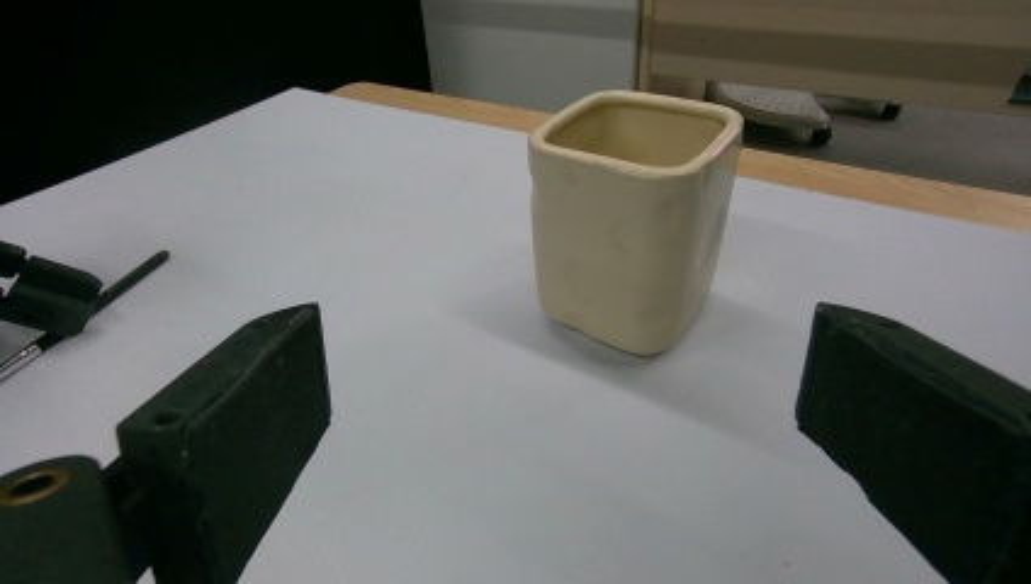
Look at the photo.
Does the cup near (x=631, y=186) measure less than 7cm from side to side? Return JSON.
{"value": false}
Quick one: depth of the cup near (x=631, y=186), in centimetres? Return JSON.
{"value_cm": 20.7}
